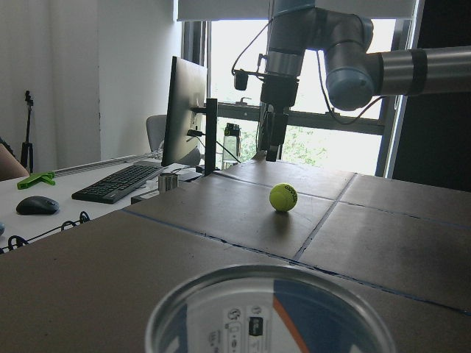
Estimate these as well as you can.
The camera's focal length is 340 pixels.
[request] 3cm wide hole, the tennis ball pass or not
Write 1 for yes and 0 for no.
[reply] 0
